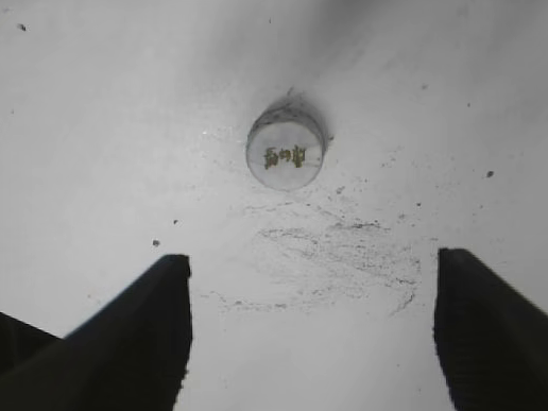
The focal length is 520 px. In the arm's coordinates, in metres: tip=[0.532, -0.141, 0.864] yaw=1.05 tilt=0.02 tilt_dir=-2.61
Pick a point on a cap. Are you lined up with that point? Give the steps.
Cap: at (286, 154)
Spot straight below the gripper: (317, 165)
Error right in the image: about -0.012 m
Error up in the image: about 0.005 m
Image right, in the arm's axes = (cos(yaw), sin(yaw)) = (cos(1.05), sin(1.05)) = (0.498, 0.867)
Image up, in the arm's axes = (-sin(yaw), cos(yaw)) = (-0.867, 0.498)
Move = error right * image right + error up * image up = -0.012 * (0.498, 0.867) + 0.005 * (-0.867, 0.498) = (-0.010, -0.008) m
Goal = tip + move = (0.532, -0.141) + (-0.010, -0.008) = (0.522, -0.149) m
Distance to move = sqrt((-0.010)^2 + (-0.008)^2) = 0.013 m
Lined up (within 0.02 m)? 0.013 < 0.02, so yes
